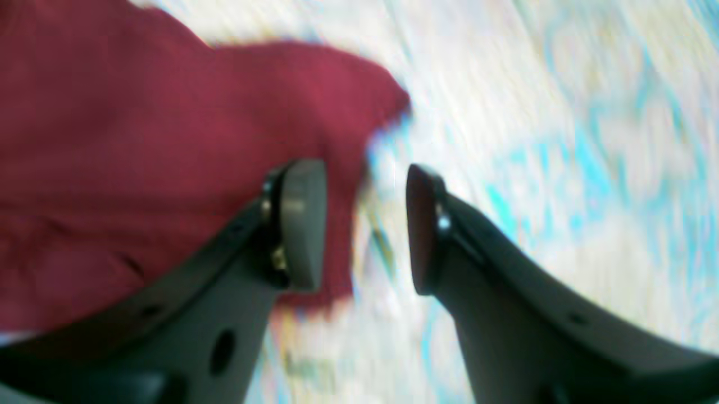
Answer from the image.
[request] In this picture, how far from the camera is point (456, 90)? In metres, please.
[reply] 0.245 metres.
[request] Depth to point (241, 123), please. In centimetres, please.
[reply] 23.9 centimetres.
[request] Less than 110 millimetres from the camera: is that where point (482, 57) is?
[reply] No.
